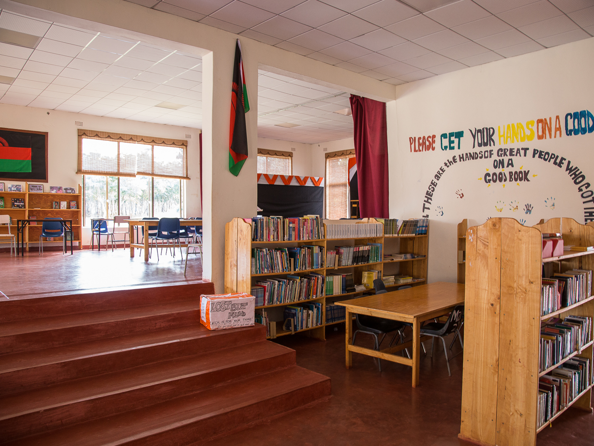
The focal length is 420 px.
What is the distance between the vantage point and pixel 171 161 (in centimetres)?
1169

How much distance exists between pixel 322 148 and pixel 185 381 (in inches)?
432

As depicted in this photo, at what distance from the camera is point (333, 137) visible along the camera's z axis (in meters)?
12.6

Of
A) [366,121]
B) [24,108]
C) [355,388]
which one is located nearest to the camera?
[355,388]

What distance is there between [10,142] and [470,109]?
957cm

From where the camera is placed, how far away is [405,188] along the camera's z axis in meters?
7.08

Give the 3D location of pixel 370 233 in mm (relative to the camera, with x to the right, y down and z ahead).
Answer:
(1082, 154, 6135)

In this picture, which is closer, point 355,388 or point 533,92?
point 355,388

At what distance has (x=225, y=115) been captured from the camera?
5086 millimetres

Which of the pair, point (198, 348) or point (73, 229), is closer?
point (198, 348)

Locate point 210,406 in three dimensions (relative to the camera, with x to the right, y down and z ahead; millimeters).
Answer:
(-668, 1416, 3264)

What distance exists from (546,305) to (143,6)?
4733 millimetres

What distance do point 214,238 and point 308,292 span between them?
141cm

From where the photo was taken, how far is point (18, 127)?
9600 millimetres

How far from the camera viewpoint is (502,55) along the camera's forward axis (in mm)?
5726

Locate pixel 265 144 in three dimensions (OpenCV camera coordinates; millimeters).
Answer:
(-961, -2422, 13021)

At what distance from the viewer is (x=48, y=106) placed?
9646 millimetres

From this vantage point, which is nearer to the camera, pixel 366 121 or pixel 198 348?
pixel 198 348

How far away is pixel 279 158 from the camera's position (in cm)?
1340

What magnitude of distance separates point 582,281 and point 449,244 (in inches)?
128

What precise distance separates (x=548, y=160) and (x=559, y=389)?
135 inches

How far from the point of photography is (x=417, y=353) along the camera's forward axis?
13.1 feet

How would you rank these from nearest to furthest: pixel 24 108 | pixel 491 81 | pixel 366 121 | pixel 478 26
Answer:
pixel 478 26 → pixel 491 81 → pixel 366 121 → pixel 24 108
